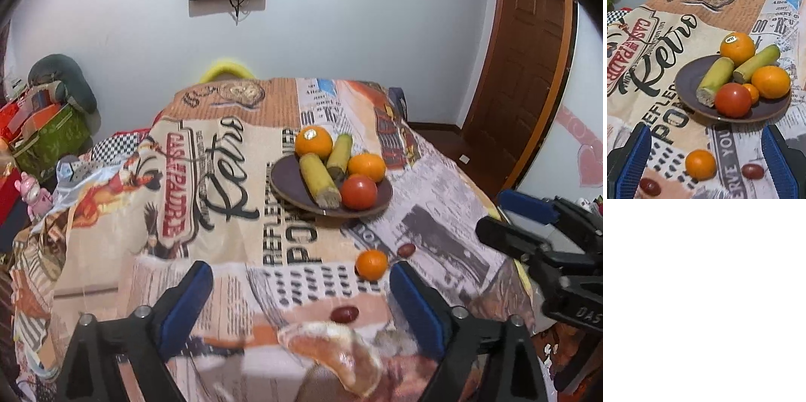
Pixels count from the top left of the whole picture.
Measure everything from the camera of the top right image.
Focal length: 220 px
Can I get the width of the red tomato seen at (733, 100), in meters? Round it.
0.05 m
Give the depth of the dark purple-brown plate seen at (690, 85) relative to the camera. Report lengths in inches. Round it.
15 in
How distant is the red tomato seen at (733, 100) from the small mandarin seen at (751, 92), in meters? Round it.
0.05 m
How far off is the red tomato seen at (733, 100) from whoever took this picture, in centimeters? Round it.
29 cm
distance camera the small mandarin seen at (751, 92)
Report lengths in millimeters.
324 mm
